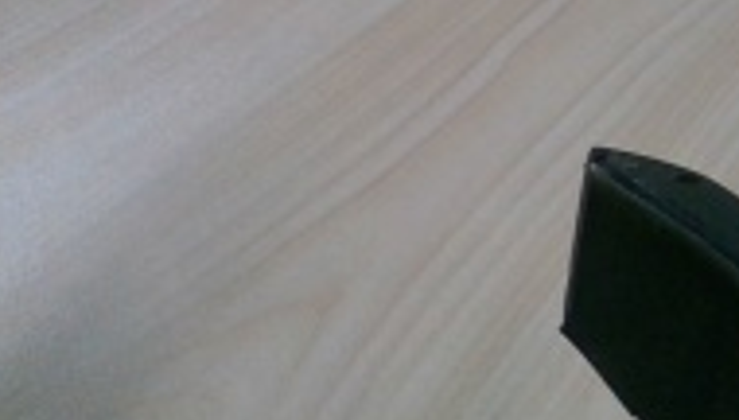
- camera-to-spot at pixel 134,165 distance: 15.7 centimeters
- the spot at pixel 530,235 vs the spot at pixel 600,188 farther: the spot at pixel 530,235
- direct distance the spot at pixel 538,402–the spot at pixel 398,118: 6.4 centimeters
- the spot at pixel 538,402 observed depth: 17.6 centimeters
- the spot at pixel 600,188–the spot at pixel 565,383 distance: 9.0 centimeters
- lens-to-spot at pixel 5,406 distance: 13.0 centimeters
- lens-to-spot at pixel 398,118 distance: 19.0 centimeters
